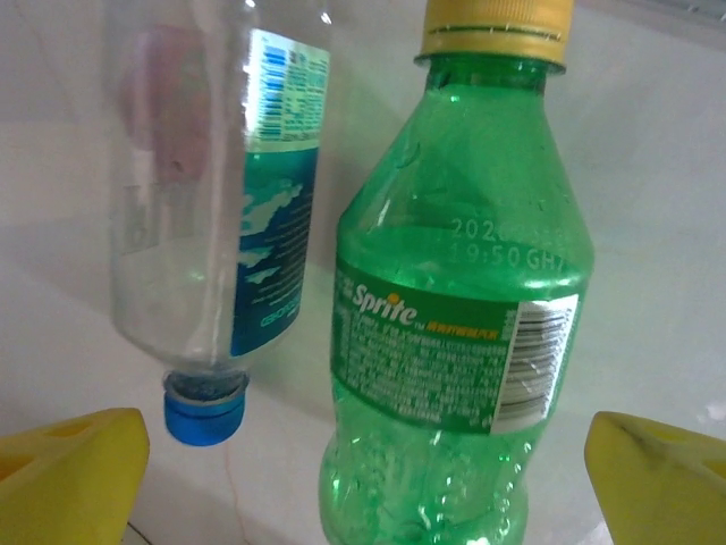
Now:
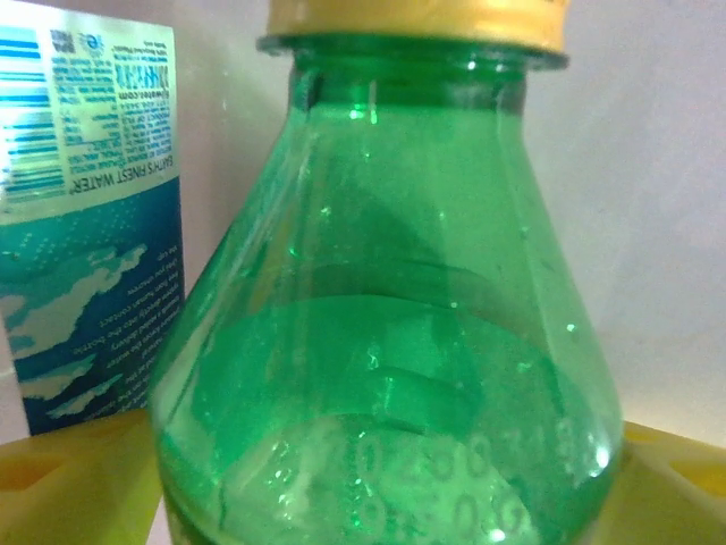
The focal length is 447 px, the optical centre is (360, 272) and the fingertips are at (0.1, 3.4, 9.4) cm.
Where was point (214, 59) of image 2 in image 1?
[347, 74]
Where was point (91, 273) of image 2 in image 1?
[280, 192]
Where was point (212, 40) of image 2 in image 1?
[348, 62]
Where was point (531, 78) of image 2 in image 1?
[547, 77]
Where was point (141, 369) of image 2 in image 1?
[288, 268]
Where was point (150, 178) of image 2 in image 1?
[311, 142]
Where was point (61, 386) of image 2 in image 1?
[255, 261]
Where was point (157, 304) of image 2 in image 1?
[300, 228]
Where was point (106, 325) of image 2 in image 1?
[280, 229]
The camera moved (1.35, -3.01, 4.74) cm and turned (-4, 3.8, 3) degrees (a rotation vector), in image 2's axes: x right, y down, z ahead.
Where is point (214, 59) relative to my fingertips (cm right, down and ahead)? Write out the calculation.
Match in image 1: (347, 74)
Lens distortion: small
Without the rotation = (347, 74) rotated by (4, -3.8, -3) degrees = (305, 36)
Disparity in x = 305 - 214 = 91 px
Pixels from centre = 305 - 360 = -55 px
Depth = (focal length · move right - pixels from centre · move ahead) / disparity = (447 · 1.35 - (-55) · 4.74) / 91 = (603.45 - (-260.7)) / 91 = 864.15 / 91 = 9.5 cm
Right of the camera = (x - centre x) · depth / focal length = (214 - 360) · 9.5 / 447 = -3.1 cm
Down from the camera = (y - centre y) · depth / focal length = (59 - 272) · 9.5 / 447 = -4.5 cm
From the fingertips = (right, down, depth) - fingertips = (-3.1, -4.5, 9.5) - (0.1, 3.4, 9.4) = (-3.2, -7.9, 0.1) cm
Would closing now pinch that exact spot? no
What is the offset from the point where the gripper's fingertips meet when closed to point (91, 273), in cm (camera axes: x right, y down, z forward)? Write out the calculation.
Match in image 1: (280, 192)
Lens distortion: small
Without the rotation = (280, 192) rotated by (4, -3.8, -3) degrees = (242, 163)
Disparity in x = 242 - 91 = 151 px
Pixels from centre = 242 - 360 = -118 px
Depth = (focal length · move right - pixels from centre · move ahead) / disparity = (447 · 1.35 - (-118) · 4.74) / 151 = (603.45 - (-559.32)) / 151 = 1162.77 / 151 = 7.7 cm
Right of the camera = (x - centre x) · depth / focal length = (91 - 360) · 7.7 / 447 = -4.6 cm
Down from the camera = (y - centre y) · depth / focal length = (273 - 272) · 7.7 / 447 = 0.0 cm
From the fingertips = (right, down, depth) - fingertips = (-4.6, 0.0, 7.7) - (0.1, 3.4, 9.4) = (-4.7, -3.4, -1.7) cm
Would closing now pinch that exact spot? no
